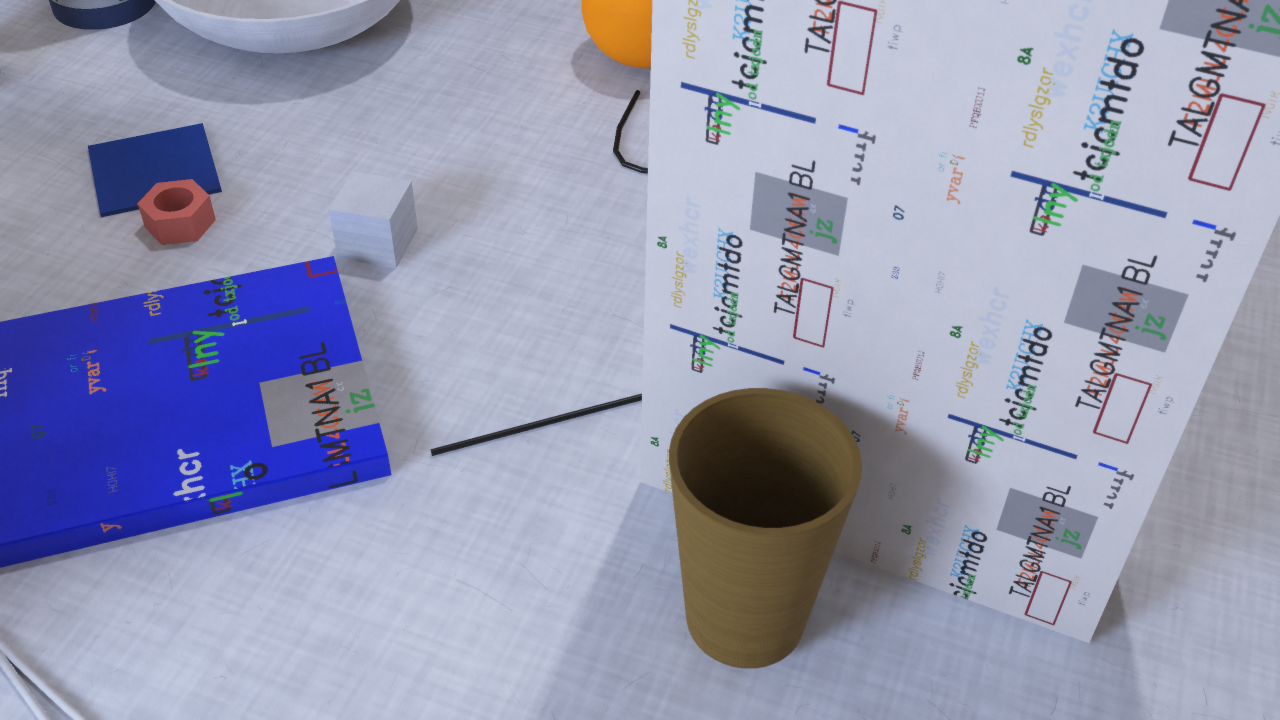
What is the distance between the camera and the cup at (x=762, y=484)? (Unit: meters)
Answer: About 0.553 m.
What is the distance between the camera and the cube at (x=373, y=219)? (Unit: meters)
Answer: About 0.701 m.
What is the distance between the camera and the tile at (x=150, y=166)? (Unit: meters)
Answer: About 0.774 m.
